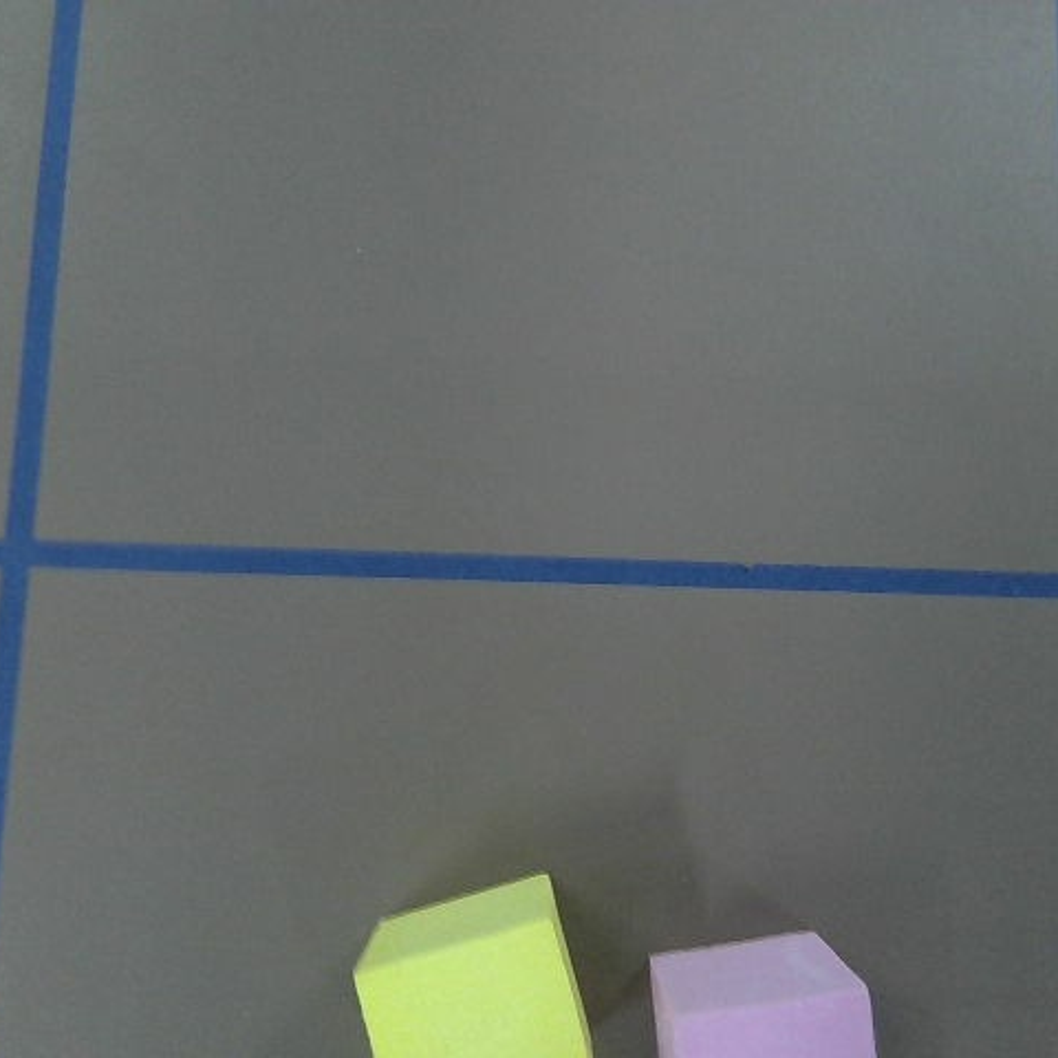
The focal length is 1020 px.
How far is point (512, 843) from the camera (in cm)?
37.6
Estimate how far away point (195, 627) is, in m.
0.374
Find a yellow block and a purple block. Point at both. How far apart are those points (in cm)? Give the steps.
Yellow block: at (468, 975), depth: about 31.3 cm
Purple block: at (772, 997), depth: about 32.6 cm
Gap across the image: about 9.6 cm
Depth gap = 32.6 - 31.3 = 1.3 cm
Total distance = sqrt(gap across the image^2 + depth gap^2) = sqrt(9.6^2 + 1.3^2) = 9.7 cm
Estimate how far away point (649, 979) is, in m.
0.376
